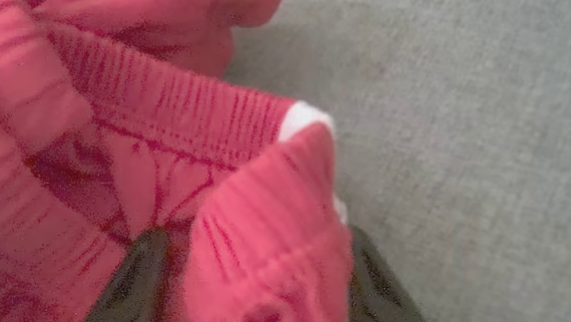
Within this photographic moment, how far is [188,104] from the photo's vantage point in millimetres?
99

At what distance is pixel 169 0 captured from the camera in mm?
108

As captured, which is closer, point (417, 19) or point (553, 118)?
point (553, 118)

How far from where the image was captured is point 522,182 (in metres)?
0.109

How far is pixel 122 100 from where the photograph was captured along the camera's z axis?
0.317 ft

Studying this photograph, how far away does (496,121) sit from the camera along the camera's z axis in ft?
0.394

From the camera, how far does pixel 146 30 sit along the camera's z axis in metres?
0.109

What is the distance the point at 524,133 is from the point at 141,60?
0.087m

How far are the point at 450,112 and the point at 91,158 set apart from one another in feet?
0.278

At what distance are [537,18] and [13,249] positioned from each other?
138 mm

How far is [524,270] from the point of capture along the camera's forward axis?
9.8 centimetres

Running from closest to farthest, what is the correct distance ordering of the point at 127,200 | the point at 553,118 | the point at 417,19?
the point at 127,200 < the point at 553,118 < the point at 417,19

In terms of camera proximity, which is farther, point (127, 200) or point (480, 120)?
point (480, 120)

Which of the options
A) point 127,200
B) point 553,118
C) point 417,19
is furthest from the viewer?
point 417,19

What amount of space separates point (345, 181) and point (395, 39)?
50mm

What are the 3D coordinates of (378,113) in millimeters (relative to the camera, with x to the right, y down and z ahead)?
(24, -12, 129)

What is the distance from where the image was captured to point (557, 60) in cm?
12.8

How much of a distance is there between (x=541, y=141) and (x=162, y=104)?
8.4 cm

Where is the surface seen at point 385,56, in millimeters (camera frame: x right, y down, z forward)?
(27, -29, 141)

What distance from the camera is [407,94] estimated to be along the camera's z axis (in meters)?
0.131

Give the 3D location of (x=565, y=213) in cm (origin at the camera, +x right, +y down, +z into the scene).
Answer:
(5.7, 1.1, 10.3)

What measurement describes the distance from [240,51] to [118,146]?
0.240 feet

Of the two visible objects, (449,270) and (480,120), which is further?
(480,120)
